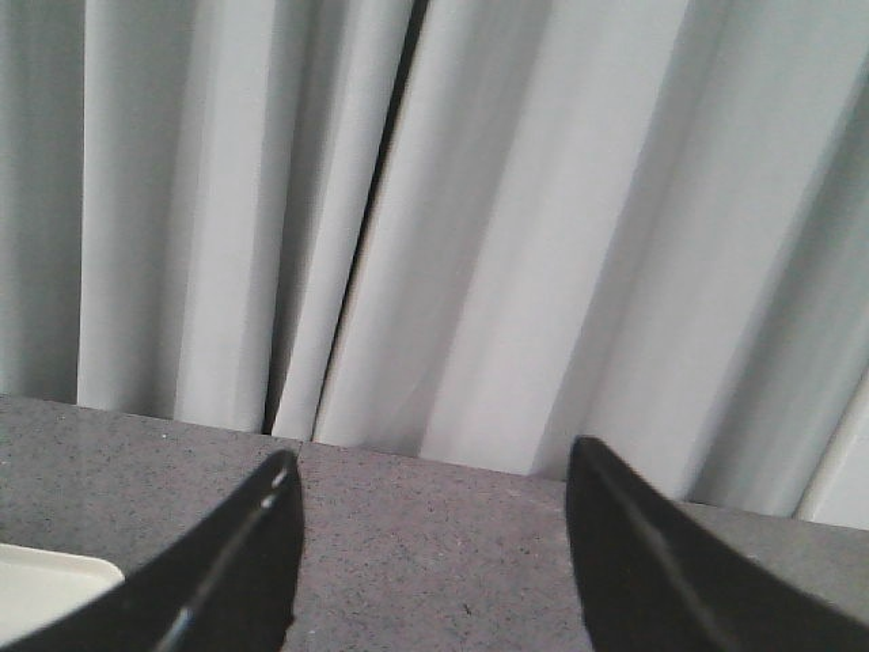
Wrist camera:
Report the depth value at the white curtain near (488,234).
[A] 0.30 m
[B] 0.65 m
B
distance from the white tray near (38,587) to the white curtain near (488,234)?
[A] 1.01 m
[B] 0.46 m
B
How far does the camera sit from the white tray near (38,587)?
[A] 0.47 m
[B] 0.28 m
A
